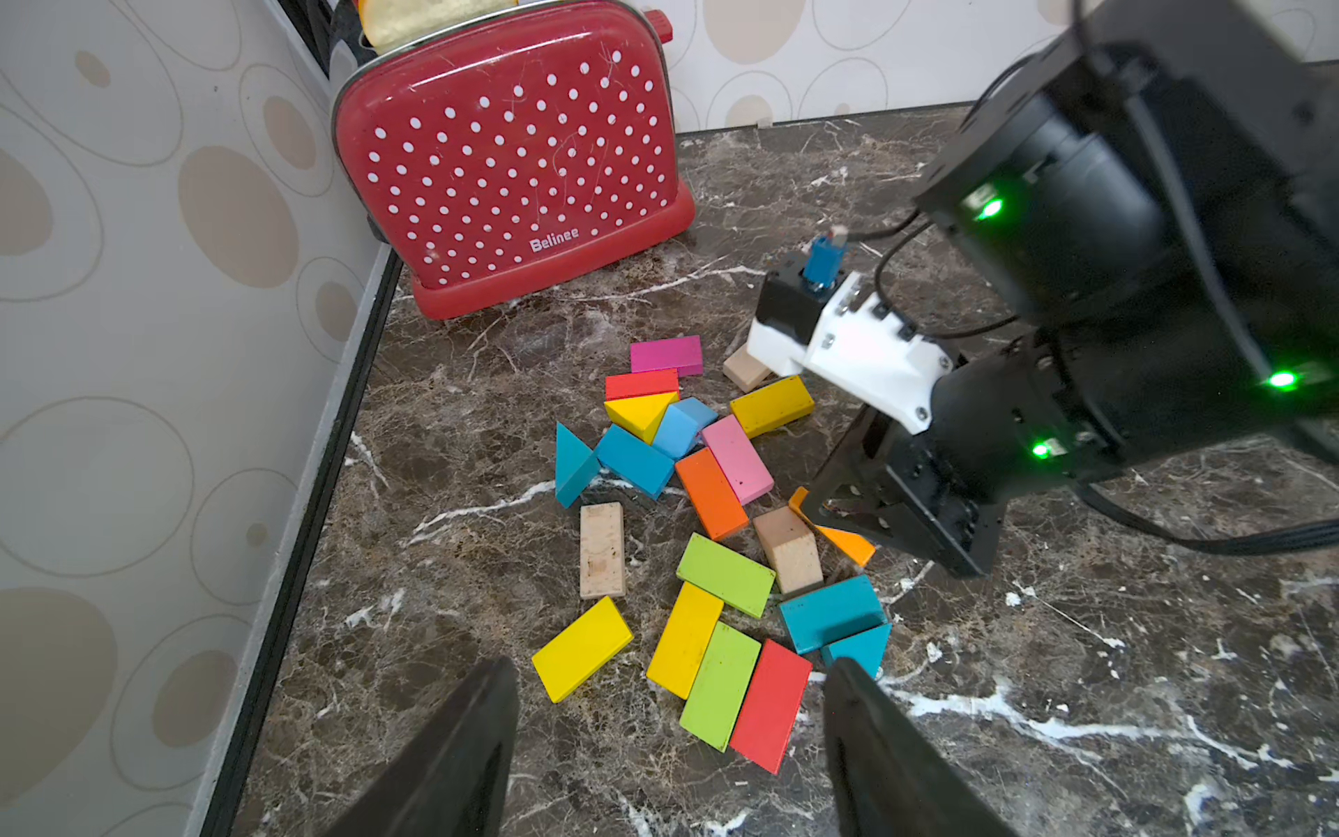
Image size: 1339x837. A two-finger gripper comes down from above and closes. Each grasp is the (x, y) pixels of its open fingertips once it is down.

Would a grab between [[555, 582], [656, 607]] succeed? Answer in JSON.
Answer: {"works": true}

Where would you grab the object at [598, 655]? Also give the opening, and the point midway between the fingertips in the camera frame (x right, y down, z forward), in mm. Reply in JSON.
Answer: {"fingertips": [[567, 589], [644, 611]], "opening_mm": 56, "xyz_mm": [-40, 117, 323]}

